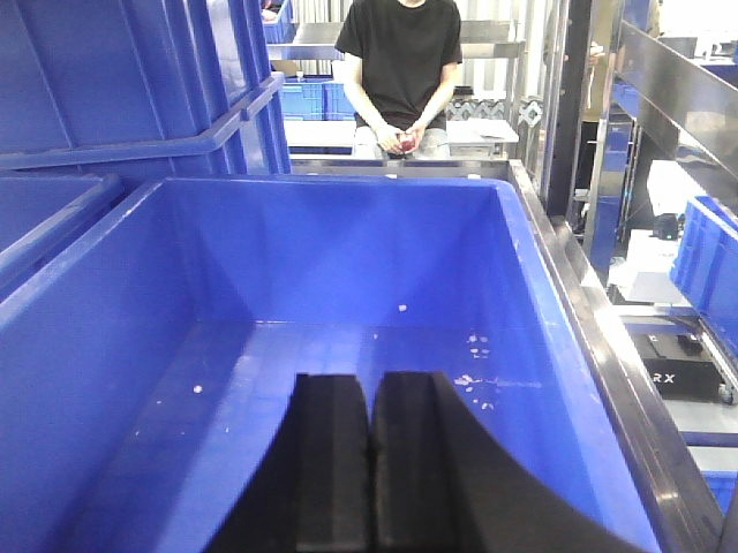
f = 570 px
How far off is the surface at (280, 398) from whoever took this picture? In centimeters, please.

52.3 cm

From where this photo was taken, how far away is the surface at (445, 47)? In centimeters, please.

229.6 cm

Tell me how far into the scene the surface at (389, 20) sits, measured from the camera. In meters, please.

2.206 m

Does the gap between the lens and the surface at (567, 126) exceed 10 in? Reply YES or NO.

YES

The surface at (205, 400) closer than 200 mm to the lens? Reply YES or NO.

NO

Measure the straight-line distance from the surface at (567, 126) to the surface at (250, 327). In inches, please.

21.3 in

